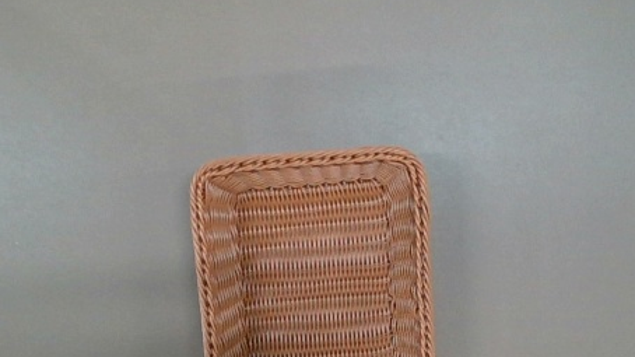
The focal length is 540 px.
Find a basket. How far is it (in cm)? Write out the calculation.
Location: (314, 259)
Opposite edges: (203, 318), (432, 301)
Apparent span = sqrt((432 - 203)^2 + (318 - 301)^2) = 230 px
True span: about 24.2 cm
Distance from the camera = focal length * true span / apparent span = 540 * 24.2 / 230 = 56.8 cm
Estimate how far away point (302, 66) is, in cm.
59.9
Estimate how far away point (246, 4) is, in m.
0.590
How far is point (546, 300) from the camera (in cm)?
63.1
